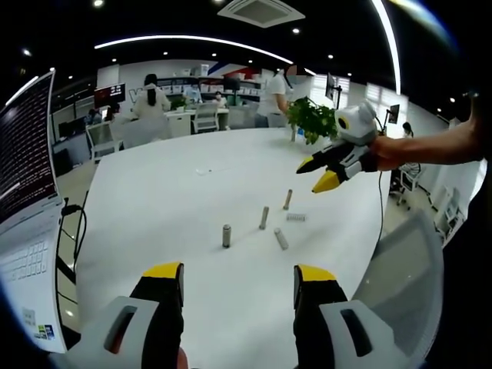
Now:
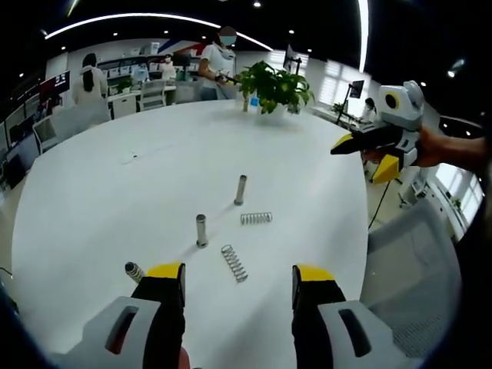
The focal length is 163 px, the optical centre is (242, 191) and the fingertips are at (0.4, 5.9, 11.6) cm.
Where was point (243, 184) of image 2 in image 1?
[289, 196]
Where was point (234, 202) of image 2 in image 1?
[283, 207]
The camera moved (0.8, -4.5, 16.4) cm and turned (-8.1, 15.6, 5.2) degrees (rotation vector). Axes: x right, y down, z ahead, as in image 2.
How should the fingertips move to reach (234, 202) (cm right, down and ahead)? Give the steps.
Match in image 1: (283, 207)
Lens distortion: small
With the camera's turn undone = (283, 207) rotated by (8.1, -15.6, -5.2) degrees = (238, 182)
Parallax in y = 182 - 202 = -20 px
Pixels from centre = 182 - 191 = -9 px
Depth = (focal length * move down - pixels from centre * move ahead) / parallax = (163 * (-4.5) - (-9) * 16.4) / (-20) = (-733.5 - (-147.6)) / (-20) = -585.9 / (-20) = 29.3 cm
Right of the camera ~ -1.3 cm
Down from the camera ~ 1.9 cm
Offset = (right, down, depth) - fingertips = (-1.3, 1.9, 29.3) - (0.4, 5.9, 11.6) = (-1.7, -4.0, 17.7) cm
Between the fingers? no
